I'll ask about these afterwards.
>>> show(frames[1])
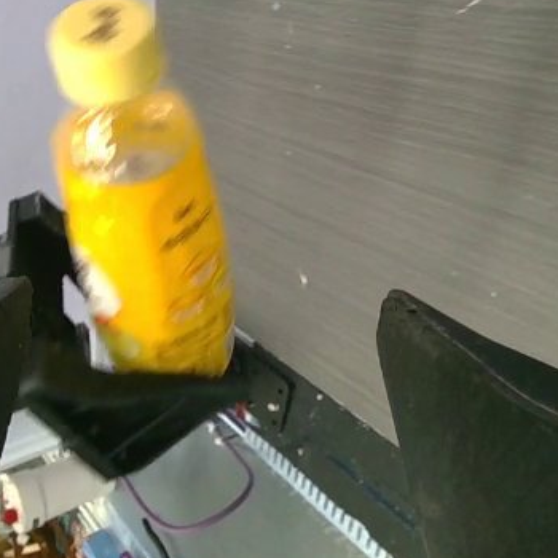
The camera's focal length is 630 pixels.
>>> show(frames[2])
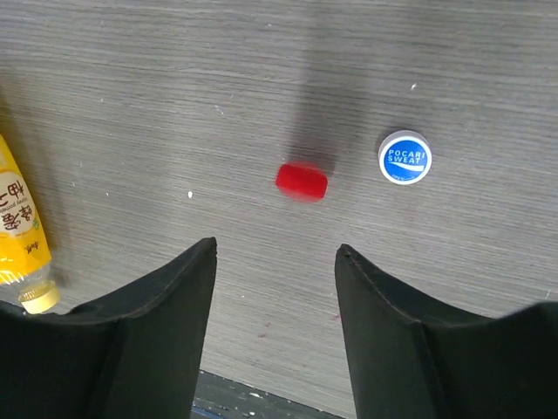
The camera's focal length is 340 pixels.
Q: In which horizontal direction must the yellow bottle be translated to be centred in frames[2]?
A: Right.
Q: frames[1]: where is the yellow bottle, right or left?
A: Left.
